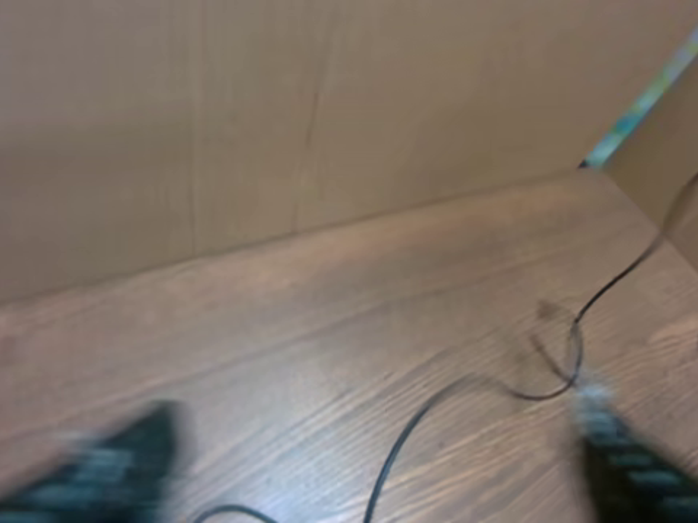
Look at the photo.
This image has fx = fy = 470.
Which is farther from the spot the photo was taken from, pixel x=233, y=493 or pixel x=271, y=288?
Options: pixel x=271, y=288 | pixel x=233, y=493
pixel x=271, y=288
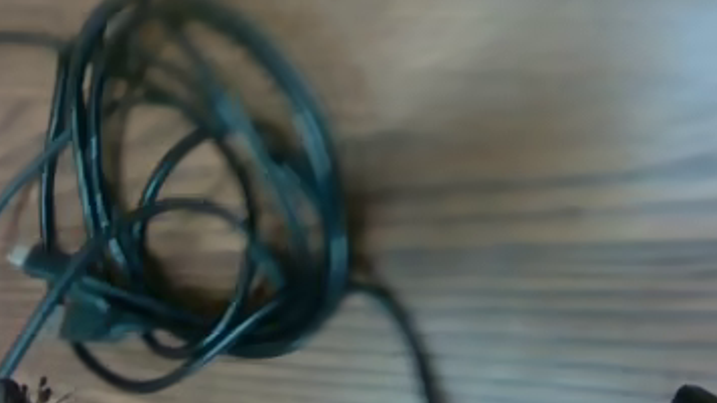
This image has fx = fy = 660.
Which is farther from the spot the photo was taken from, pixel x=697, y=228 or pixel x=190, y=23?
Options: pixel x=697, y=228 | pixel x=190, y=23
pixel x=190, y=23
